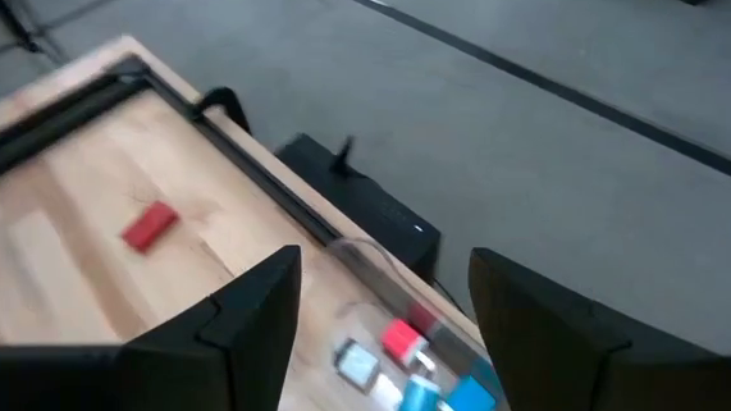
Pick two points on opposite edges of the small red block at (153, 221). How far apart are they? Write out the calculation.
Real size ≈ 6.1 cm
Endpoints: (131, 244), (168, 207)
Size in pixels = √((168 - 131)² + (244 - 207)²) = 52 px
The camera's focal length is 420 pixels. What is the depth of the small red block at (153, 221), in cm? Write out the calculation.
Depth = focal length · real size / size in pixels = 420 · 6.1 / 52 = 49.3 cm
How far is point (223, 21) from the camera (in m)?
2.394
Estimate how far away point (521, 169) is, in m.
1.614
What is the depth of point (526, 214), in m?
1.493
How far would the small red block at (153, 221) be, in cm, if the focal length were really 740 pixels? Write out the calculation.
Depth = focal length · real size / size in pixels = 740 · 6.1 / 52 = 86.8 cm
